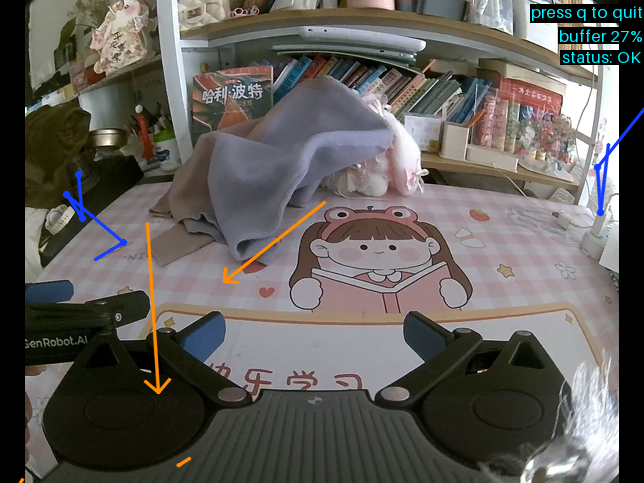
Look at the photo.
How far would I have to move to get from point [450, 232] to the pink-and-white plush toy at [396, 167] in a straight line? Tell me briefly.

Around 13 cm, point to point.

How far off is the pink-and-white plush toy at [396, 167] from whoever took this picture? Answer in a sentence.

It's 41 cm away.

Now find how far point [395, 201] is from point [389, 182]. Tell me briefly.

About 3 cm apart.

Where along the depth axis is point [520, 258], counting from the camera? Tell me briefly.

31 cm from the camera.

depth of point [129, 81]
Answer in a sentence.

It's about 68 cm away.

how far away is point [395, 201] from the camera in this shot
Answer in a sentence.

Its depth is about 44 cm.

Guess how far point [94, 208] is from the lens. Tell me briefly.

47 cm from the camera.

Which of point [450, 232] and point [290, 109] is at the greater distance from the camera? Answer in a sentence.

Point [290, 109], it's more distant.

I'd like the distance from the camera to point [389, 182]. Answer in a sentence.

Its depth is about 44 cm.

